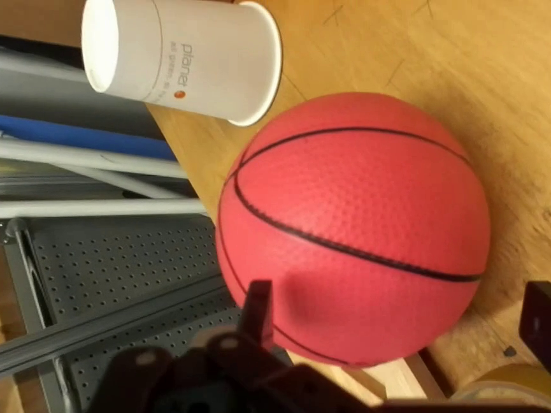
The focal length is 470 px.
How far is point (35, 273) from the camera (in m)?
0.868
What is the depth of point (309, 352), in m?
0.179
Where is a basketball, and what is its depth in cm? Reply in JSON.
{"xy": [360, 217], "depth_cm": 15.7}
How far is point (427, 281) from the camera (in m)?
0.163
